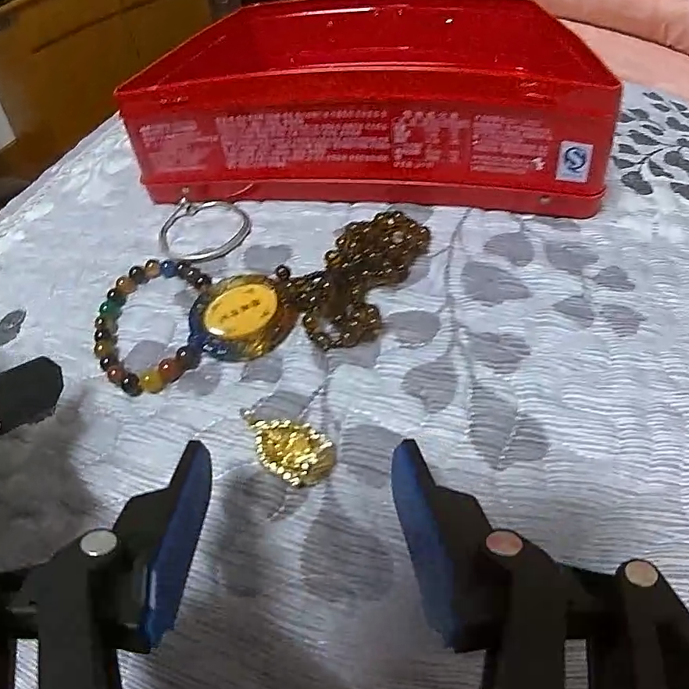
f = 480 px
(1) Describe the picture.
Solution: A gripper with two dark jaws is over a gold-colored pendant on leaf-patterned fabric, with beaded jewelry, a silver-colored ring-shaped band and an open red box beyond it.
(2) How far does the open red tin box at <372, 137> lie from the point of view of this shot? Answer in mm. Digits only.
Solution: 197
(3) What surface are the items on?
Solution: White fabric with a gray leaf pattern
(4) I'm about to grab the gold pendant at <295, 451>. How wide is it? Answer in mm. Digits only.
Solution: 18
